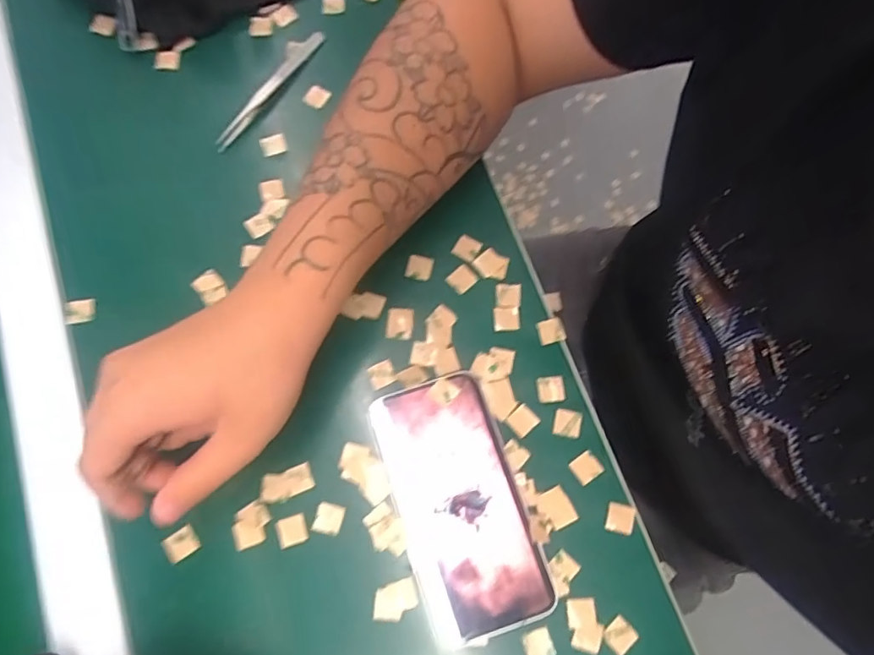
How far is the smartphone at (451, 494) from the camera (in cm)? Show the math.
Opposite edges: (418, 385), (504, 633)
Actual span across the view ≈ 15.3 cm
Span in the image = √((504 − 418)² + (633 − 385)²) = 262 px
Focal length ≈ 520 px
Depth = focal length × actual span ÷ span in the image = 520 × 15.3 ÷ 262 = 30.4 cm
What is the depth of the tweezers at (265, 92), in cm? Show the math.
Opposite edges: (319, 31), (216, 146)
Actual span across the view ≈ 11.0 cm
Span in the image = √((319 − 216)² + (146 − 31)²) = 154 px
Depth = focal length × actual span ÷ span in the image = 520 × 11.0 ÷ 154 = 37.1 cm
